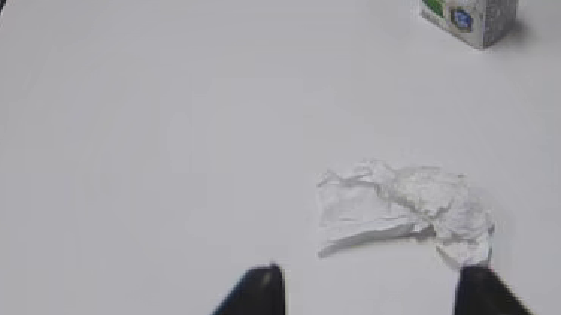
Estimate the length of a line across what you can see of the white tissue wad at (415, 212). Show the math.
Actual span ≈ 10.0 cm
Endpoints: (319, 205), (492, 219)
Span in pixels = √((492 - 319)² + (219 - 205)²) = 174 px
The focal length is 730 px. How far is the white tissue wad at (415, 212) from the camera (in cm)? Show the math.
Depth = focal length × actual span / span in pixels = 730 × 10.0 / 174 = 42.0 cm
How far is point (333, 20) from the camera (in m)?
0.564
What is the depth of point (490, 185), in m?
0.436
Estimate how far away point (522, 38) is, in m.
0.528
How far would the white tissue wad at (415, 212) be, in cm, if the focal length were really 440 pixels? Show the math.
Depth = focal length × actual span / span in pixels = 440 × 10.0 / 174 = 25.3 cm
